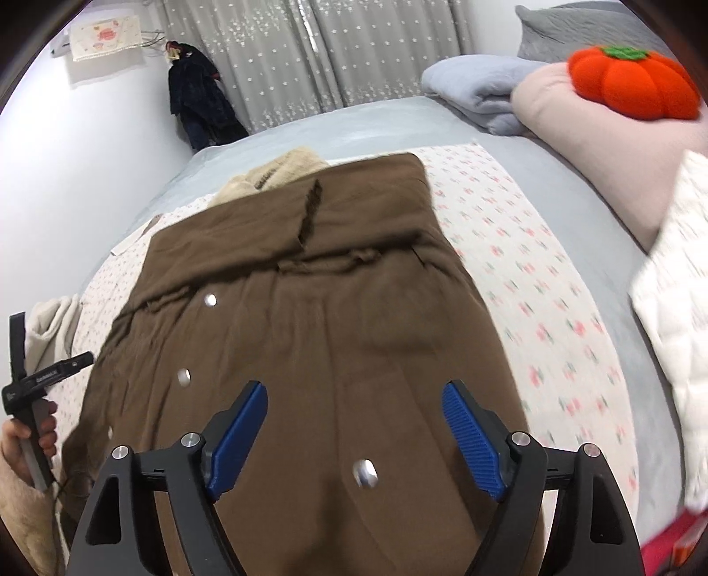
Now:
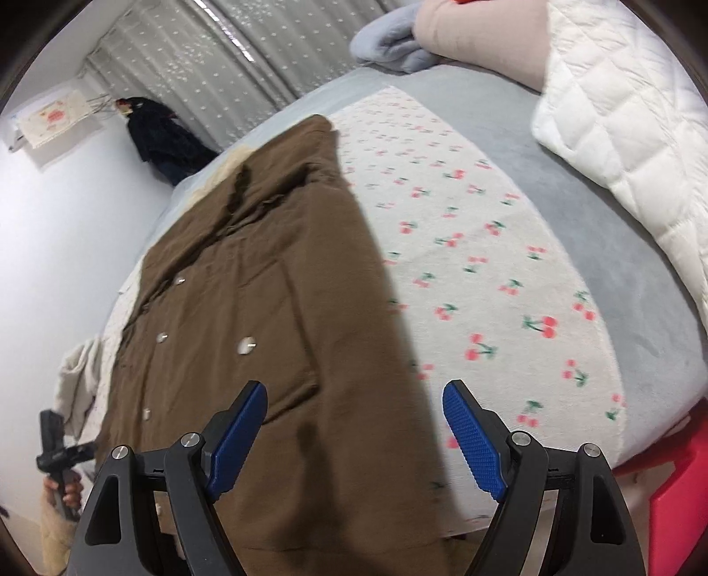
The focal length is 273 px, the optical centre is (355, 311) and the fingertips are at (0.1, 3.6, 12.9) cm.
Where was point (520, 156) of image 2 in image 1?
[618, 317]
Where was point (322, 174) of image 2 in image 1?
[439, 253]
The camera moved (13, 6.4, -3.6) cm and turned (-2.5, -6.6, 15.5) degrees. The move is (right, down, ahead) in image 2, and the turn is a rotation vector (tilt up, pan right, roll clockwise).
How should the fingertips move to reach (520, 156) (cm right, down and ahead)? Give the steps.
Same point in image 1: (618, 317)
Lens distortion: too large to triangulate
Estimated depth ≈ 18.4 cm
Right of the camera ≈ 14.9 cm
Down from the camera ≈ -14.0 cm
Offset = (right, down, depth) − fingertips = (14.9, -14.0, 18.4) − (0.1, 3.6, 12.9) = (14.8, -17.6, 5.5) cm
Would closing now pinch that exact spot? no
